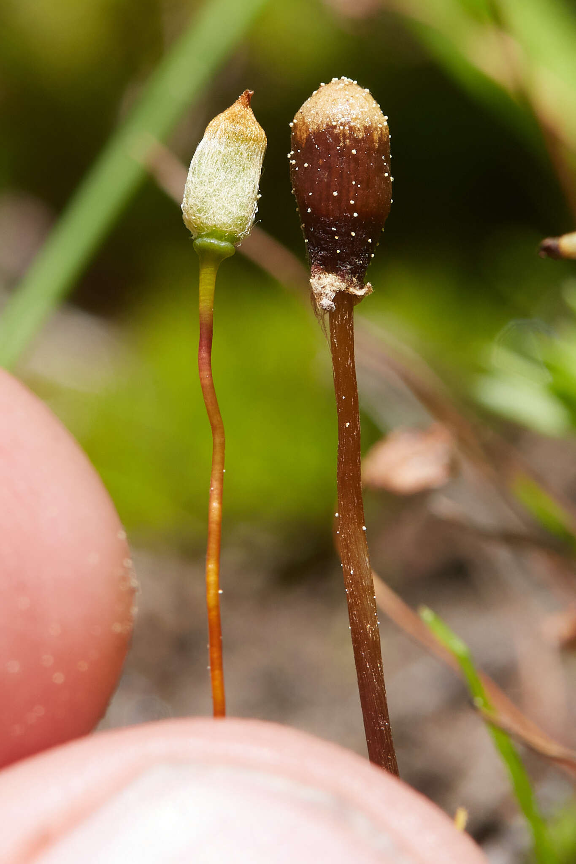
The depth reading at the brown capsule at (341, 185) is 1.4in.
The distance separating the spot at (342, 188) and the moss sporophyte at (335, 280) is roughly 0.1in.
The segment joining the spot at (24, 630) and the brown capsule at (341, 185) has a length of 0.8in.
